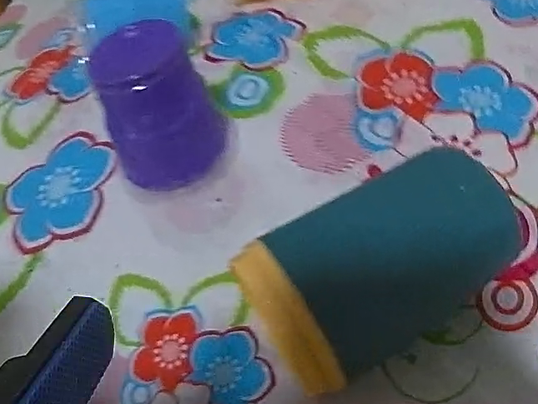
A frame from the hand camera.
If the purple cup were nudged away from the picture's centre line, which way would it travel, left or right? left
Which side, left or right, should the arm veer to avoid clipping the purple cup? right
